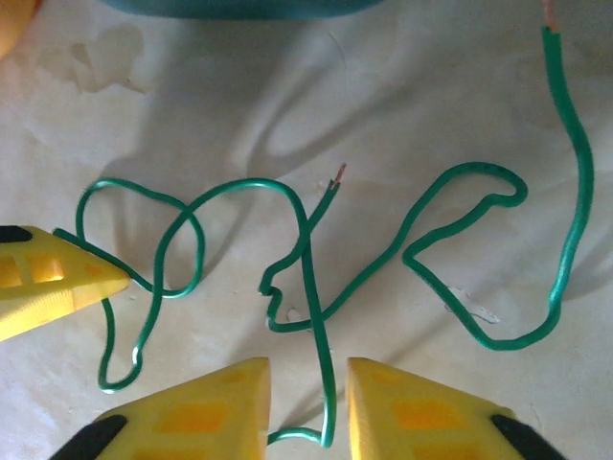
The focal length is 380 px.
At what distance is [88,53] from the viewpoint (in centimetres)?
15.5

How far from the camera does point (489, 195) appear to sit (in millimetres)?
105

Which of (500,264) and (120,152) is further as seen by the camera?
(120,152)

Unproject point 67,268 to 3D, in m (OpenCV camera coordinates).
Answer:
(-0.084, 0.012, 0.131)

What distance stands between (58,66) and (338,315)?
0.521 ft

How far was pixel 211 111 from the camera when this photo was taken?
0.444 ft

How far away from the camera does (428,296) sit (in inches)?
4.41

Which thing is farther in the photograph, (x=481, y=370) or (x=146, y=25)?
(x=146, y=25)

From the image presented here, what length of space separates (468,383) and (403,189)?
6.0 cm

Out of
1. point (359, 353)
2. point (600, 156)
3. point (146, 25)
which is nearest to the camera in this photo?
point (600, 156)

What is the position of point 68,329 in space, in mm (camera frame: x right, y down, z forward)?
(-107, 43, 168)

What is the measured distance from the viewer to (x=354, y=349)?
121 millimetres

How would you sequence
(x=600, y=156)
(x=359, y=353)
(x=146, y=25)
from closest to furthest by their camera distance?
(x=600, y=156) < (x=359, y=353) < (x=146, y=25)

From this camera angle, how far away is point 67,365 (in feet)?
0.557

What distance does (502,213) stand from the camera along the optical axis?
0.340ft

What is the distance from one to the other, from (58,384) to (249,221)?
0.415 ft

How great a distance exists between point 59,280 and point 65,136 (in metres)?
0.071

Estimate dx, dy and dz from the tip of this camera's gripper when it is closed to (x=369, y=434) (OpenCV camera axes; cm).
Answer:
(1.1, 0.3, -2.1)

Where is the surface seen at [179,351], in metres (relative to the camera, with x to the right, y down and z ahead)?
(-0.050, 0.046, 0.147)

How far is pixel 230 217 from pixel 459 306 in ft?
0.265

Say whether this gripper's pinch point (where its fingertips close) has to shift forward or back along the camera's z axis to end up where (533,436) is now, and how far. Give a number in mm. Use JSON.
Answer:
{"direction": "back", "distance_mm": 35}

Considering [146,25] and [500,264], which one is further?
[146,25]

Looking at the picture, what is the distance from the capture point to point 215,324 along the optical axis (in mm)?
140

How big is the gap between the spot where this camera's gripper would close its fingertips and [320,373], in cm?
3.4

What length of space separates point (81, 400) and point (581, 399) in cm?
19.0

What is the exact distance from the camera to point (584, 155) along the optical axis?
3.77 inches

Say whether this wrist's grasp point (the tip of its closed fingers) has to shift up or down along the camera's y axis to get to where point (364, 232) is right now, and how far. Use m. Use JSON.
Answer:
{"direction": "up", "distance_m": 0.036}
